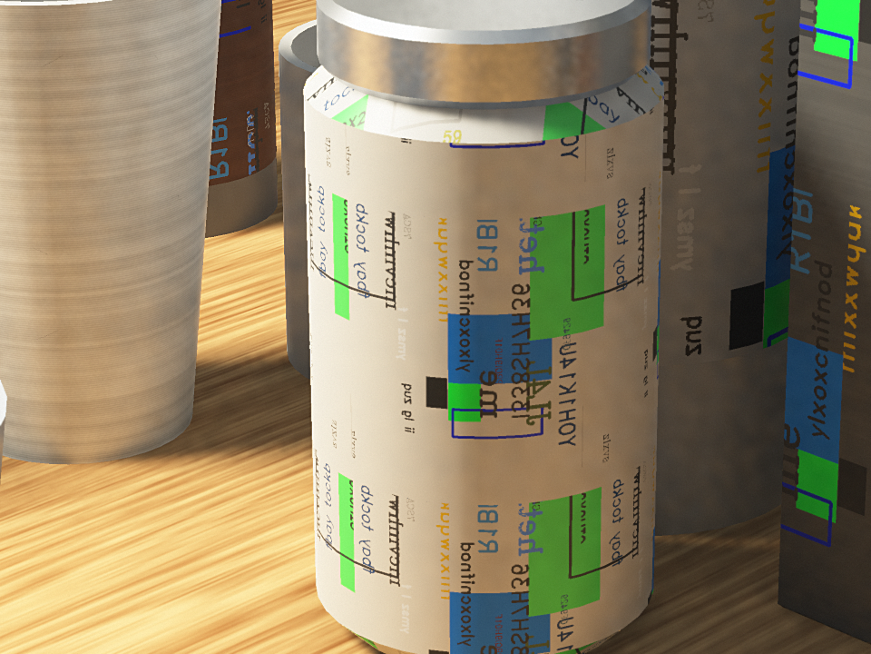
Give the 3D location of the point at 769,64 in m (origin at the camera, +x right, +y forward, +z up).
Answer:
(0.069, 0.628, 0.054)

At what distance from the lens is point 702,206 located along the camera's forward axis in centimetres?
63.2

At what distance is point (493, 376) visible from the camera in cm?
57.1

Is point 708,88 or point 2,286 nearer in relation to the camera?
point 708,88

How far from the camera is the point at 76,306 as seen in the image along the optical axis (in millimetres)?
677

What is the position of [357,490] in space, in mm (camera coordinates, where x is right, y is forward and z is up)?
(-15, 592, -32)

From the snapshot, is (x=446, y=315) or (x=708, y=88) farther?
(x=708, y=88)

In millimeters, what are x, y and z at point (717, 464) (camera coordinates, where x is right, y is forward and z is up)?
(61, 655, -30)

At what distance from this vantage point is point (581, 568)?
59.2cm

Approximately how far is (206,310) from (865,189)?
25.1 centimetres

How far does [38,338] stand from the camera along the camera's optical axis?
26.81 inches

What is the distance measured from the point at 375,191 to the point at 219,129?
26.8 centimetres

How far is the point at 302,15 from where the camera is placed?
3.416ft

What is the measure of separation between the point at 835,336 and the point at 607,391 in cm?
4.9

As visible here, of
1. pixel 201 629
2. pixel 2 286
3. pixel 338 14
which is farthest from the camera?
pixel 2 286

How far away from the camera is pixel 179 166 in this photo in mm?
677

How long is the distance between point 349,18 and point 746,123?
106 mm

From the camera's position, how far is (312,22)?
2.455 feet

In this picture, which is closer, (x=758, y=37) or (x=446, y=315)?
(x=446, y=315)

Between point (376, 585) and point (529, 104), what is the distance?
0.104 meters

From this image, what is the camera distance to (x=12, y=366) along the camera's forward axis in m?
0.687

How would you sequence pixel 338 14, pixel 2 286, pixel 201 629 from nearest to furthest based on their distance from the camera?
pixel 338 14, pixel 201 629, pixel 2 286

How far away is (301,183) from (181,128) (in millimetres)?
57
